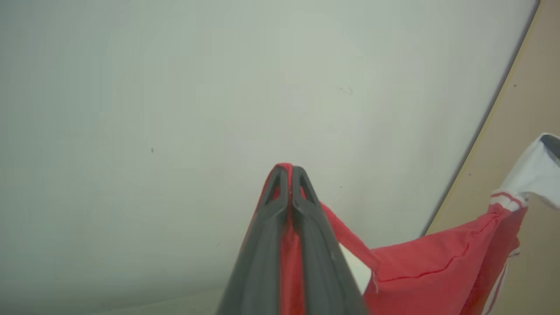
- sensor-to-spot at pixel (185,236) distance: 510 mm.
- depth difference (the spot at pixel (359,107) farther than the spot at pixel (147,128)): 281 mm.
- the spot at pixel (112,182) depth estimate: 397 mm.
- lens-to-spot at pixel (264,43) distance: 463 mm.
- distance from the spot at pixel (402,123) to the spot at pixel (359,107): 275 mm.
